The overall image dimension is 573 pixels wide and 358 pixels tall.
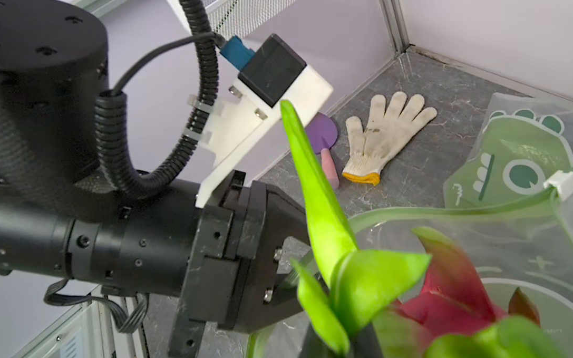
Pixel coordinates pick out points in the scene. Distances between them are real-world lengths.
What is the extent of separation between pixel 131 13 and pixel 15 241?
46.0 cm

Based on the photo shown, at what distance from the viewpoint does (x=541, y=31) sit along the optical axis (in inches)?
18.78

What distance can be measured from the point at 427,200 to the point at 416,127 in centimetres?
14.2

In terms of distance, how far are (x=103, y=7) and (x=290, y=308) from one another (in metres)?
0.490

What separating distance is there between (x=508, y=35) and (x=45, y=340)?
37.34 inches

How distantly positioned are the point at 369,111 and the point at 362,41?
16.3 centimetres

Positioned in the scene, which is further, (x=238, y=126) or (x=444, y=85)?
(x=444, y=85)

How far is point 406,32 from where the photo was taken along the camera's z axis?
760 millimetres

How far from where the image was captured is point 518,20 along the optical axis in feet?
1.626

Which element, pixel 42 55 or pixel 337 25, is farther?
pixel 337 25

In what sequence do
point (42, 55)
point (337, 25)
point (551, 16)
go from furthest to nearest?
point (337, 25) → point (551, 16) → point (42, 55)

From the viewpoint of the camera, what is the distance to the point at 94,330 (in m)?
0.691

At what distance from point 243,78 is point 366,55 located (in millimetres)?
646

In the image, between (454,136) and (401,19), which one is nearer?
(454,136)

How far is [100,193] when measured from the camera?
0.556 ft

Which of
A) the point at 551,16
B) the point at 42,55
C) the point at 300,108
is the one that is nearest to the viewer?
the point at 42,55

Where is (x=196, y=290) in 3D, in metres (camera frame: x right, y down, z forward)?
(-0.037, 0.043, 0.168)

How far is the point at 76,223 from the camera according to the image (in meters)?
0.179

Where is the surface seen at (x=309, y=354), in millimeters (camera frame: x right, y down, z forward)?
(6, 33, 79)

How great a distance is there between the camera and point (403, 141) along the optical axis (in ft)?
1.974

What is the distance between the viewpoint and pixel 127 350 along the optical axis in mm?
630

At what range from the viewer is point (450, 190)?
0.418m

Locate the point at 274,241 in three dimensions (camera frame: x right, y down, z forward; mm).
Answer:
(-4, 28, 188)
